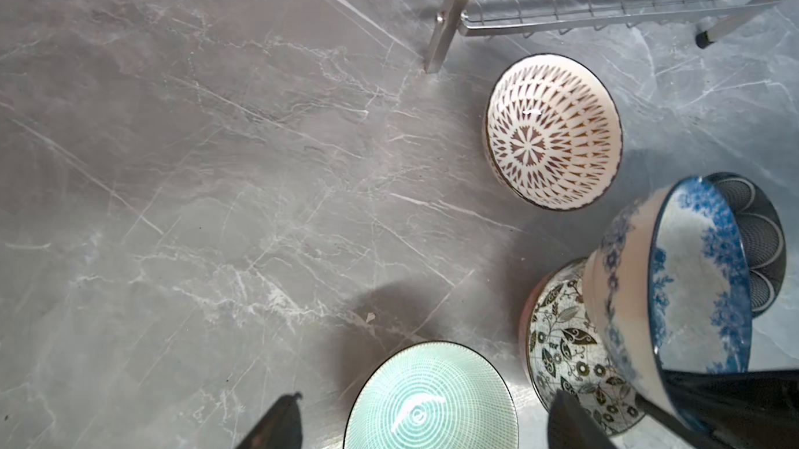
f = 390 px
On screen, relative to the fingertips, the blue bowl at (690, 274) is higher.
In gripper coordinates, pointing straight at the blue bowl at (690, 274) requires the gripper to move down.
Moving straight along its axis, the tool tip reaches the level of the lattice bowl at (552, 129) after 10.4 inches.
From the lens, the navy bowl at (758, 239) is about 13.3 inches away.
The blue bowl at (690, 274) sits 8.5 inches from the gripper's fingertips.
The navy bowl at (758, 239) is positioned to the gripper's right.
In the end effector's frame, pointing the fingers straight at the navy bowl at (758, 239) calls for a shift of 11.3 inches right and 3.8 inches down.
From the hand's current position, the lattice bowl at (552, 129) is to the right.
